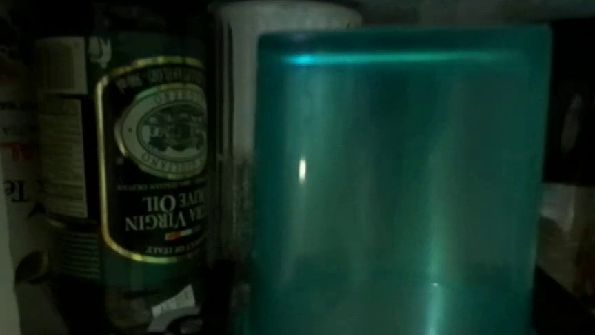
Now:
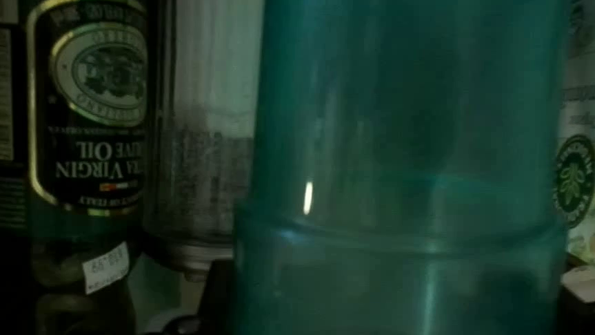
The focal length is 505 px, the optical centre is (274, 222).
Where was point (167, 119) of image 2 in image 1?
[227, 163]
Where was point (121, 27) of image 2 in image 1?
[181, 86]
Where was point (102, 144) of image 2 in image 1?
[166, 197]
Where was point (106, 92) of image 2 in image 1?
[168, 148]
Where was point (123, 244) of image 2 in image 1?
[188, 286]
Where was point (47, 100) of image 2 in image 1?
[115, 162]
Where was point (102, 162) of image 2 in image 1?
[167, 214]
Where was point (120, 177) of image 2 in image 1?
[184, 225]
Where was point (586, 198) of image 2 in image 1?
out of view
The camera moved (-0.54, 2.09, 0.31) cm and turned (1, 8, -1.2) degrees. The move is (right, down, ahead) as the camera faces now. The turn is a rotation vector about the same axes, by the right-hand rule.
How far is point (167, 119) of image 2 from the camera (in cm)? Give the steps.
Same point in image 1: (227, 163)
Lens distortion: small
Without the rotation = (227, 163) rotated by (-1, -8, 1.2) degrees = (156, 169)
Parallax in y = 169 - 119 = 50 px
Pixels from centre = 169 - 222 = -53 px
Depth = (focal length × move down - pixels from centre × move ahead) / parallax = (505 × 2.09 - (-53) × 0.31) / 50 = (1055.45 - (-16.43)) / 50 = 1071.88 / 50 = 21.4 cm
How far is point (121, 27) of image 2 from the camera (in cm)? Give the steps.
Same point in image 1: (181, 86)
Lens distortion: small
Without the rotation = (181, 86) rotated by (-1, -8, 1.2) degrees = (109, 88)
Parallax in y = 88 - 27 = 61 px
Pixels from centre = 88 - 222 = -134 px
Depth = (focal length × move down - pixels from centre × move ahead) / parallax = (505 × 2.09 - (-134) × 0.31) / 61 = (1055.45 - (-41.54)) / 61 = 1096.99 / 61 = 18.0 cm
